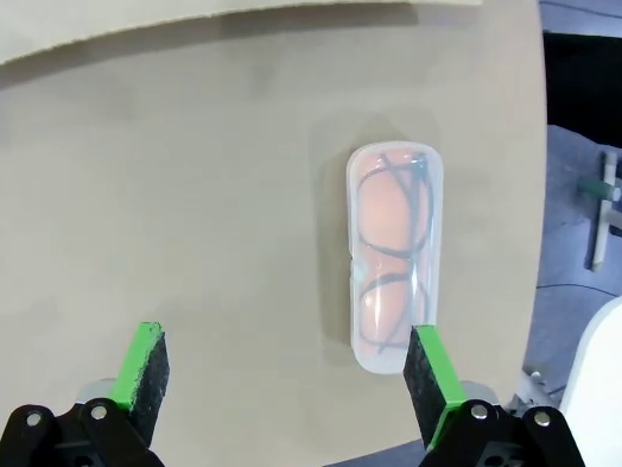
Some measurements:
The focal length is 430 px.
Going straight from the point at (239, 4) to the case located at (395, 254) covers 19.1 cm.
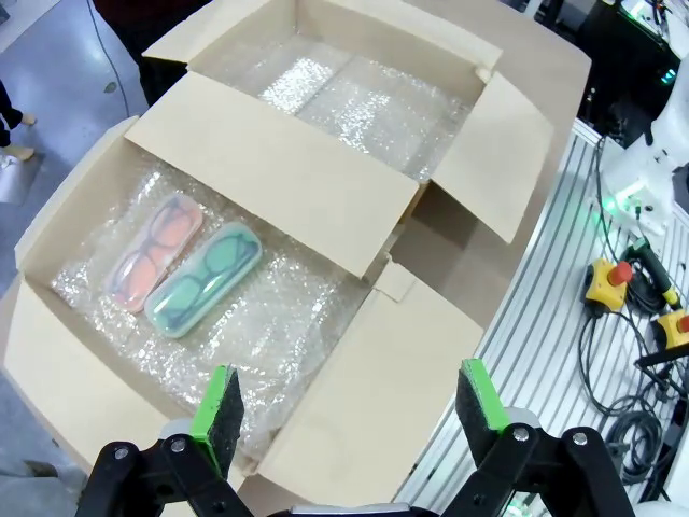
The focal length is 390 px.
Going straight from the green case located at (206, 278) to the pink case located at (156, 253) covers 9.1 cm.
